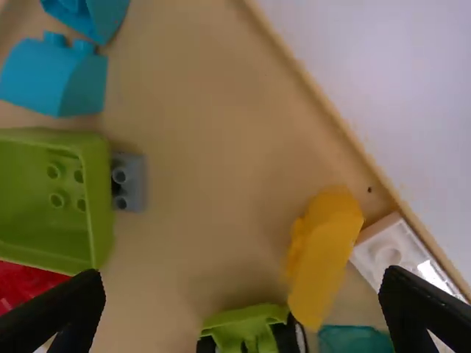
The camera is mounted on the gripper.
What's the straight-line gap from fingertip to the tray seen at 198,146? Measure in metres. Around 0.083 metres to the tray seen at 198,146.
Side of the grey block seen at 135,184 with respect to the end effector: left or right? Easy: left.
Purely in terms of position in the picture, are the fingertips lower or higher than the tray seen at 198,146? The fingertips are lower in the picture.
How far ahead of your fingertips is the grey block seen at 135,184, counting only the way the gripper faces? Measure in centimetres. 7.5 centimetres.
